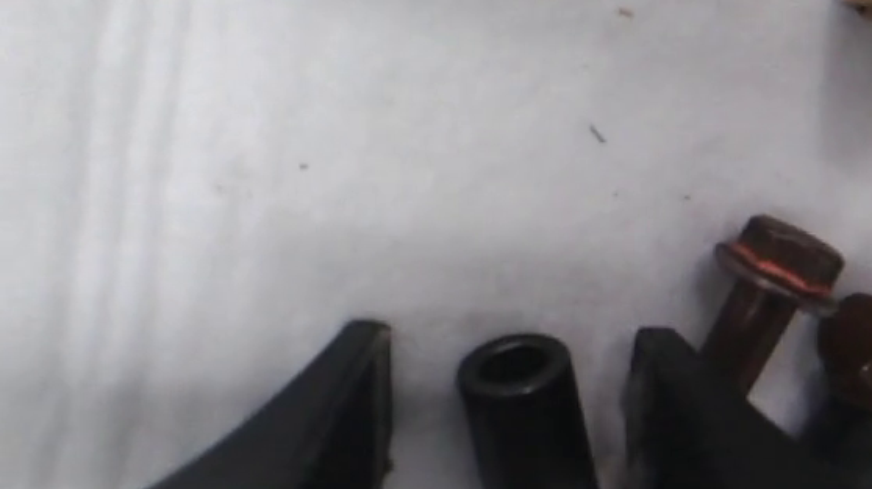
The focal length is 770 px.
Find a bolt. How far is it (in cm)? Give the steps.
Location: (786, 271)
Opposite edges: (716, 247), (788, 321)
Span in pixels = √((788 - 716)² + (321 - 247)²) = 103 px
Real span ≈ 1.7 cm
Depth = focal length · real span / span in pixels = 770 · 1.7 / 103 = 12.7 cm
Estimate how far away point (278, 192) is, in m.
0.11
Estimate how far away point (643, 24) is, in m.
0.12
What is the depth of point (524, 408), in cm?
11.2
